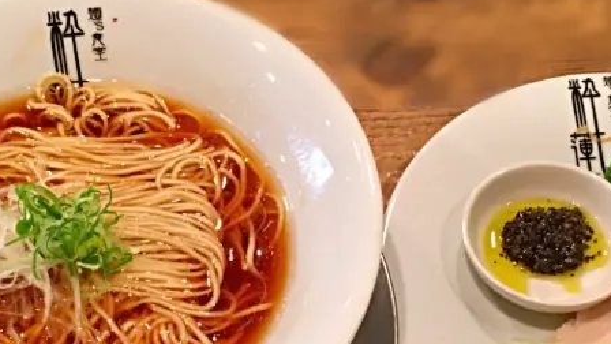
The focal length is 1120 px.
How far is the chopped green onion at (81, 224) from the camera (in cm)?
41.0
